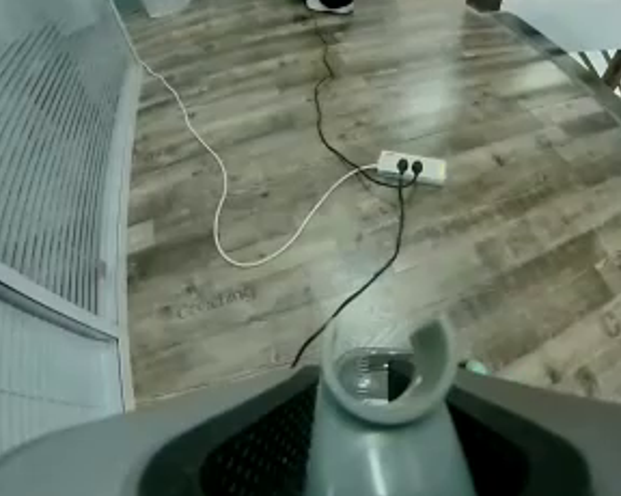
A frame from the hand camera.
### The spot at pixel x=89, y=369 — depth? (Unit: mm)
678 mm

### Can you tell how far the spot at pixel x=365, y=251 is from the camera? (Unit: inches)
33.8 in

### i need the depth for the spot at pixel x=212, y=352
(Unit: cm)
78.6 cm

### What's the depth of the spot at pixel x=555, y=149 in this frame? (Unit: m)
0.936 m

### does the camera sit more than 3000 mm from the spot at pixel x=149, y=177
no

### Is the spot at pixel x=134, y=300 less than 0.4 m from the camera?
no

